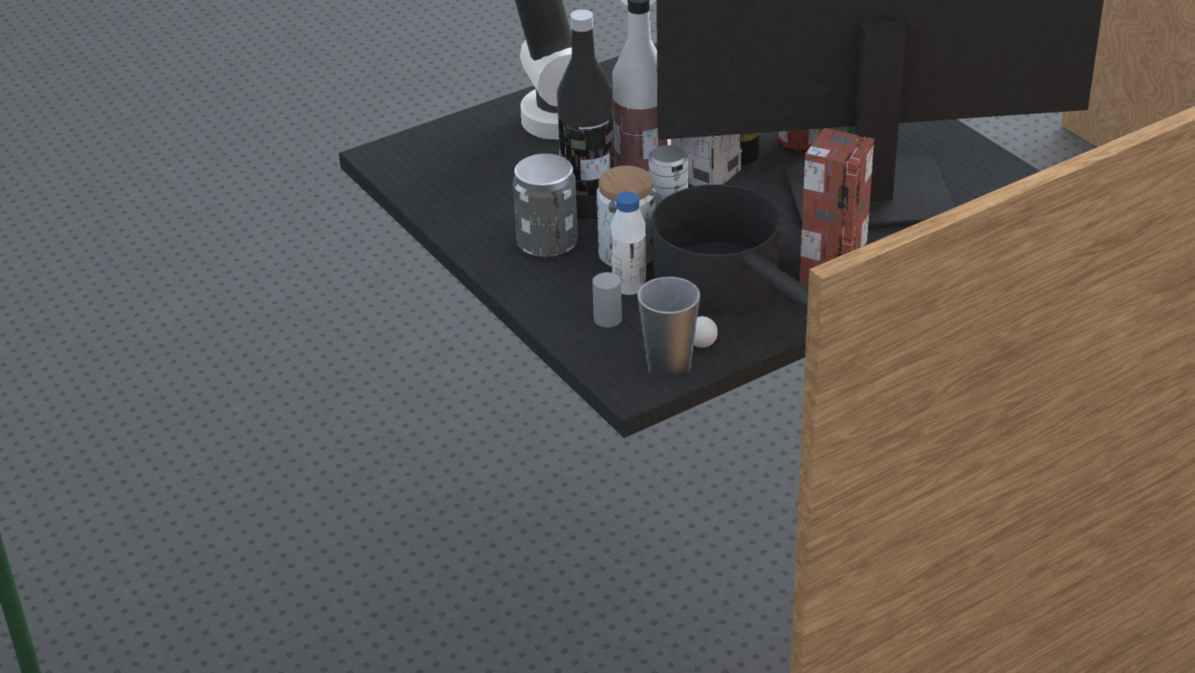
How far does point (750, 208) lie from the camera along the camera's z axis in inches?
102.44

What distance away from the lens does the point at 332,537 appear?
3222 millimetres

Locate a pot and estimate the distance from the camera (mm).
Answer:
(722, 232), 2644 mm

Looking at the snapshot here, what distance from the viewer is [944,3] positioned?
2.56m

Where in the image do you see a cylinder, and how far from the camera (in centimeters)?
(607, 299), 248.5 centimeters

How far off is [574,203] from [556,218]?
3.4cm

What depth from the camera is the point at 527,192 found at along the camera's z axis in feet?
8.47

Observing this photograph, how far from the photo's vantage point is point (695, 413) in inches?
135.99

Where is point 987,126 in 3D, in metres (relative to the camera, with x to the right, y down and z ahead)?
(0.852, -0.458, 4.209)

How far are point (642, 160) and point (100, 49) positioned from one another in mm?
2310

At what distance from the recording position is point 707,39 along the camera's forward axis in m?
2.56

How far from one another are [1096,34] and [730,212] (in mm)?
551

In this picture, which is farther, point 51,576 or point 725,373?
point 51,576

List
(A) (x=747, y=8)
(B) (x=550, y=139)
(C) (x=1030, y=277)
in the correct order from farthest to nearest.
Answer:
(B) (x=550, y=139), (A) (x=747, y=8), (C) (x=1030, y=277)

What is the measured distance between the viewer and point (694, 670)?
9.715ft

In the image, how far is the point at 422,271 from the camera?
3832mm

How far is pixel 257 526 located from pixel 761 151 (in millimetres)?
1088

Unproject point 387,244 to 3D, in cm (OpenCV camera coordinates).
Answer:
(-42.7, -18.6, 391.0)
